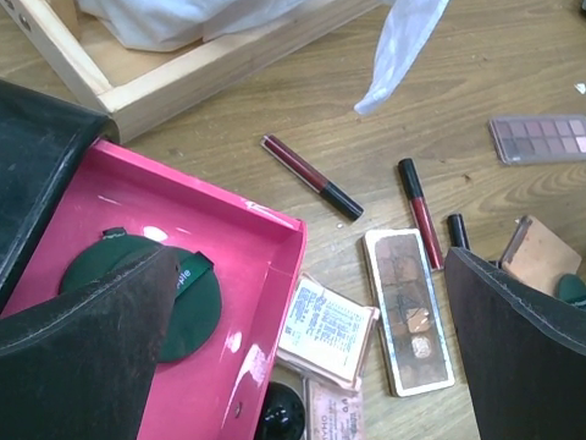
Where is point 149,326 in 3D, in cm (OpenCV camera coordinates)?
(-3.8, 2.8, 13.2)

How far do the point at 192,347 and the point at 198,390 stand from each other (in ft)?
0.074

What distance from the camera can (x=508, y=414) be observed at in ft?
0.317

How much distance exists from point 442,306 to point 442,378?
0.197ft

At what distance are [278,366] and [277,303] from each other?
147mm

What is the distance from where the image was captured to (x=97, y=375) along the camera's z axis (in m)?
0.104

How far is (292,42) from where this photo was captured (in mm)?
428

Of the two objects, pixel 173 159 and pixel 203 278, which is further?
pixel 173 159

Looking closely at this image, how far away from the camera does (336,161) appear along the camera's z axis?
419 mm

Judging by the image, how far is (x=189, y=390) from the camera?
0.221 meters

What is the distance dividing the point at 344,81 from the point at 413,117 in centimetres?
7.6

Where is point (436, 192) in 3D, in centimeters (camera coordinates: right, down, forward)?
(13.3, -2.5, 43.3)

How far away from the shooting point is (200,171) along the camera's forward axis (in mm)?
386

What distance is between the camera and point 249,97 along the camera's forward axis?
420 mm

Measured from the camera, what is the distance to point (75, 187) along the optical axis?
0.222 metres

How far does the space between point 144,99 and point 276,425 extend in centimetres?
24.2

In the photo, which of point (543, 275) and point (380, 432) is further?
point (543, 275)

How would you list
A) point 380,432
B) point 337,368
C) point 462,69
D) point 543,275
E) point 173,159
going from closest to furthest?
point 337,368 → point 380,432 → point 173,159 → point 543,275 → point 462,69

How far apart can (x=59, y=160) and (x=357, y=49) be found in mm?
359

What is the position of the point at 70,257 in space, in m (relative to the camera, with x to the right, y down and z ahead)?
(-0.097, 0.016, 0.218)

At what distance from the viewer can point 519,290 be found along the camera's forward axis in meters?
0.102

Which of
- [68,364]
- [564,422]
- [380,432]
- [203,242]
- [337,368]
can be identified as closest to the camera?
[564,422]

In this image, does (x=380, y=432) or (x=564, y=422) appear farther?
(x=380, y=432)
